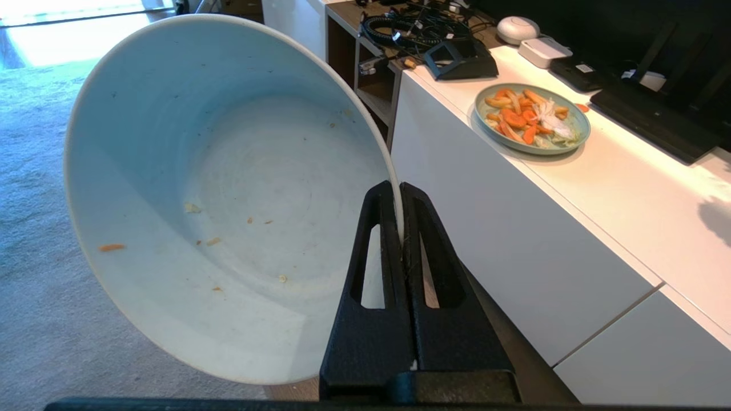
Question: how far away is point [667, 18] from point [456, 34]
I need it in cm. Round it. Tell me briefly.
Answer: The real-world distance between point [456, 34] and point [667, 18] is approximately 40 centimeters.

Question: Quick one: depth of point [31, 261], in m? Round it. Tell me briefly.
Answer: The camera is separated from point [31, 261] by 0.87 meters.

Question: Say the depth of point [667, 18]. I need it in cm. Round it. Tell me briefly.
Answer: Seen from the camera, point [667, 18] lies at a depth of 69 centimeters.

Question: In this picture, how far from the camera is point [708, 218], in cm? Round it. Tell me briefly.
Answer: The distance between the lens and point [708, 218] is 54 centimeters.

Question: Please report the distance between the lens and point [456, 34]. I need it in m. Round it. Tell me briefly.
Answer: From the lens, point [456, 34] is about 0.84 meters away.

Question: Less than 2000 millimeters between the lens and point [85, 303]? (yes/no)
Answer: Yes.

